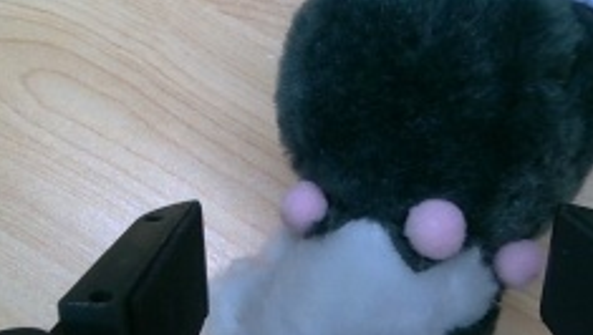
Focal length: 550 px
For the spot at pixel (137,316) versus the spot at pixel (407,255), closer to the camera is the spot at pixel (137,316).
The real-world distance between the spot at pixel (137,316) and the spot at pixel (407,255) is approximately 4.9 centimetres.
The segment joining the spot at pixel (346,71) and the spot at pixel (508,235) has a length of 4.0 centimetres.
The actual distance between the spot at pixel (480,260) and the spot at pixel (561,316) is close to 1.7 centimetres.
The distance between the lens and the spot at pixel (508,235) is 9.1 centimetres.
